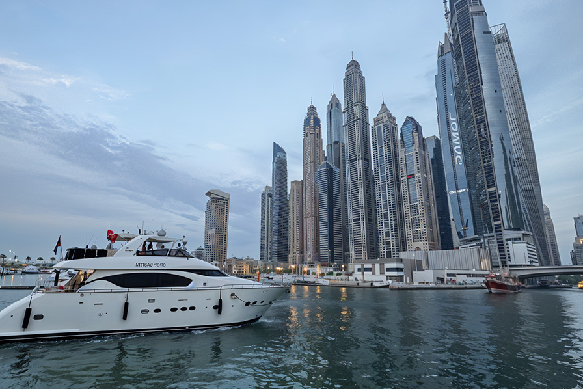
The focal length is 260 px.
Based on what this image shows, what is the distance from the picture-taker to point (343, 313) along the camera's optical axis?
90.8 feet

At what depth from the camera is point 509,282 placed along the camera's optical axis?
7451 cm

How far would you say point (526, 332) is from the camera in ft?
63.8

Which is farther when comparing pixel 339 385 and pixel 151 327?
pixel 151 327

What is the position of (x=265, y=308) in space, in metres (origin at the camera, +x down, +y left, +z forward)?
(9.06, 1.99, 20.46)

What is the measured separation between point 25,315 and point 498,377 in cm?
2376

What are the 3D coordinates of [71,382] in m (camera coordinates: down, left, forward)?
(7.21, 8.33, 9.98)

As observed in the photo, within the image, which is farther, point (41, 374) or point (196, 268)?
point (196, 268)

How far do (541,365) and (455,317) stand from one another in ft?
47.8

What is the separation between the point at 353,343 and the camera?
1564cm

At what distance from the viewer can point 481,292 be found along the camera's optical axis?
66.9 meters

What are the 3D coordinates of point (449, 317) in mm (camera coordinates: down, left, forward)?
(12568, -16008, 25868)

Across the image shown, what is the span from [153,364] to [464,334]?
20027mm

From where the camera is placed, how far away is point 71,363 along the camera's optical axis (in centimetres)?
1177

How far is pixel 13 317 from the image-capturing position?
1450 centimetres

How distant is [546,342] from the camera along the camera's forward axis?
54.4ft

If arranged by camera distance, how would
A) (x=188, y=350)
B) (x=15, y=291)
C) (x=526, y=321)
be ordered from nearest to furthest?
(x=188, y=350), (x=526, y=321), (x=15, y=291)

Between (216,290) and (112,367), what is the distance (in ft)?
23.5

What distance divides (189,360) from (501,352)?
16.7 metres

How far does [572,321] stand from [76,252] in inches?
1749

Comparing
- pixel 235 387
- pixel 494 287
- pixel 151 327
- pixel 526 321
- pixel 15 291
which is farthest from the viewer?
pixel 494 287

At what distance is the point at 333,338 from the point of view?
1690 centimetres
